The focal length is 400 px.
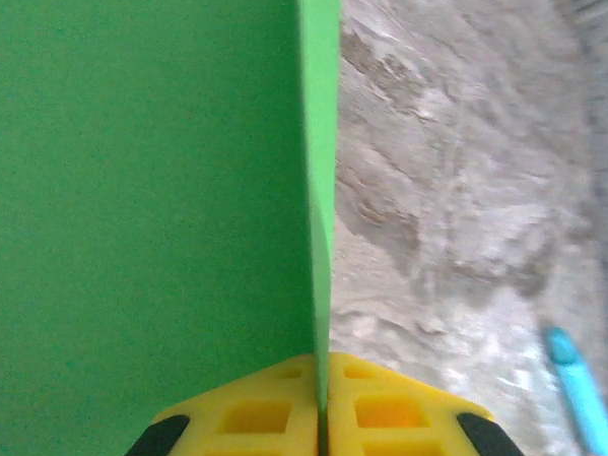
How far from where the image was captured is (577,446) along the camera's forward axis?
18.37 inches

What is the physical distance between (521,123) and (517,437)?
13.18 inches

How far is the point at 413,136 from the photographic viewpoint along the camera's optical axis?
331 mm

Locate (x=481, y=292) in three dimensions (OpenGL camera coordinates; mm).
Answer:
(169, -62, -373)

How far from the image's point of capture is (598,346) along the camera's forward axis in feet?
1.718

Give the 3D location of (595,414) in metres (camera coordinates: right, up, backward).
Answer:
(0.324, -0.208, -0.431)

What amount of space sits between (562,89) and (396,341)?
439mm

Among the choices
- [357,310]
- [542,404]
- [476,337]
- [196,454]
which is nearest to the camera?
[196,454]

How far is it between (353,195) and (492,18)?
0.296 metres

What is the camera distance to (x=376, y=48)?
1.024 feet

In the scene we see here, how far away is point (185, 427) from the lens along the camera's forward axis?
0.061 metres

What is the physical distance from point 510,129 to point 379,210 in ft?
0.751

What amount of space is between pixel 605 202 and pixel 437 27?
421 millimetres

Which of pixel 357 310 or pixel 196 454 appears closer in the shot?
pixel 196 454

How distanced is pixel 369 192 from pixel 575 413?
1.300 ft

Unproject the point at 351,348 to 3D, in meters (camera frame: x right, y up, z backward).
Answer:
(0.033, -0.084, -0.277)

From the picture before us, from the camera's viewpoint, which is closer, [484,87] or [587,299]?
[484,87]

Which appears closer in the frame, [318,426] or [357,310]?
[318,426]

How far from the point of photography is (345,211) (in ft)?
0.927

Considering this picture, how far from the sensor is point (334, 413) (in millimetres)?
63

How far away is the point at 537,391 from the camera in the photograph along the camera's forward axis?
421 millimetres

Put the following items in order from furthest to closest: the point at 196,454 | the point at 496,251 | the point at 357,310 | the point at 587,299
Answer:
the point at 587,299 > the point at 496,251 > the point at 357,310 > the point at 196,454

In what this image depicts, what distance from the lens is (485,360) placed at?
1.209 ft
